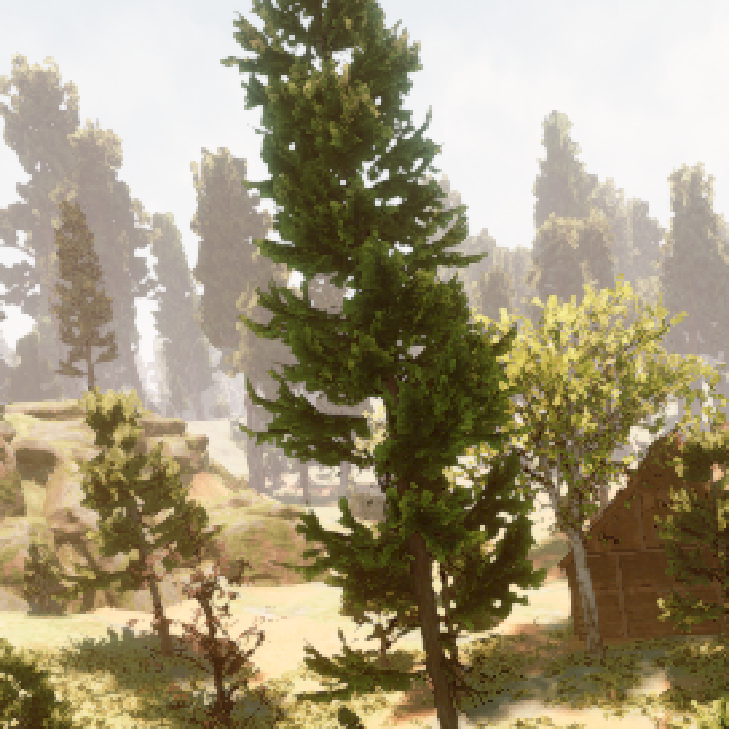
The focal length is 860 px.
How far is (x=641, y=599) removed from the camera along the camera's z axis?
34.1m

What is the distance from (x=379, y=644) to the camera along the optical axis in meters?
39.3

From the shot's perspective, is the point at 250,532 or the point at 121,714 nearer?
the point at 121,714

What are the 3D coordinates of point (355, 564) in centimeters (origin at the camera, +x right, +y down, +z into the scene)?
(-20, 544, 2260)

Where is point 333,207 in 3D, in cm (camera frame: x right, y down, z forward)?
(-59, -336, 2058)

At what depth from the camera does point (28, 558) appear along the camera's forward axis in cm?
4408

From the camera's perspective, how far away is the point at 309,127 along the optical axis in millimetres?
21747

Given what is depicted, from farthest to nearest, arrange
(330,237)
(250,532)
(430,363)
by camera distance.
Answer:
(250,532), (430,363), (330,237)

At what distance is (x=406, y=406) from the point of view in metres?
20.2

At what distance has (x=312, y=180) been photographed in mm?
21289

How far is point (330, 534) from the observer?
71.5 ft

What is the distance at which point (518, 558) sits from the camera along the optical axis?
22985 mm

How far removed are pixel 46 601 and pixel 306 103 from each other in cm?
2988

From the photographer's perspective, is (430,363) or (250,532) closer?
(430,363)

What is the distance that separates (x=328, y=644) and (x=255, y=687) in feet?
21.8

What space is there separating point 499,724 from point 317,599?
857 inches

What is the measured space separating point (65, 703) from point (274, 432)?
32.2 feet

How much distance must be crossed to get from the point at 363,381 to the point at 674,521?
13.5 metres

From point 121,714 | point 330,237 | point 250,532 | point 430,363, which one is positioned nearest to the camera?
point 330,237

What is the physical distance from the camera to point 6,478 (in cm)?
4694

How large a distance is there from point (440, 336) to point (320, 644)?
2383cm

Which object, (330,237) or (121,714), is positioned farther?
(121,714)

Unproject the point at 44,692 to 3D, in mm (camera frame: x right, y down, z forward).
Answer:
(-8743, 9093, 23149)
